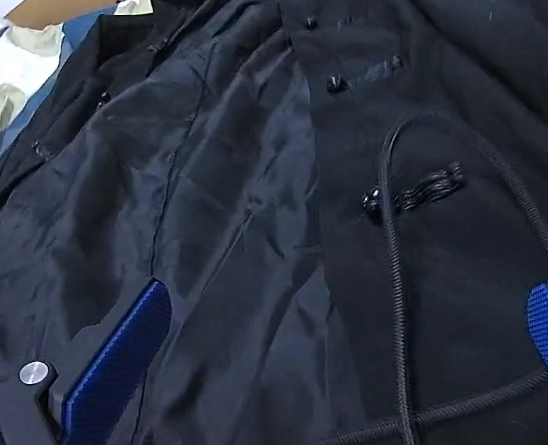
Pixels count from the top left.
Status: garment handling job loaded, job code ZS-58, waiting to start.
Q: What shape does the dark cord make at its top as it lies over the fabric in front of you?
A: The cord bends into a rounded arch at its top.
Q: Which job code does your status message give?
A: The job code is ZS-58.
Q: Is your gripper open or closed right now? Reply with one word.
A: Open
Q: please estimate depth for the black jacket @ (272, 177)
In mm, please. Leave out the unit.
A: 232
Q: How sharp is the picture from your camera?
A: The picture is a little soft, but the main details can still be made out.
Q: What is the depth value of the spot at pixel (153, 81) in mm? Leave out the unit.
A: 326
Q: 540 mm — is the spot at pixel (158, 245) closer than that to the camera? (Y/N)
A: Y
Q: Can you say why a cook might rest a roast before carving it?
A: Resting a roast helps it keep more of its juices when it is cut.
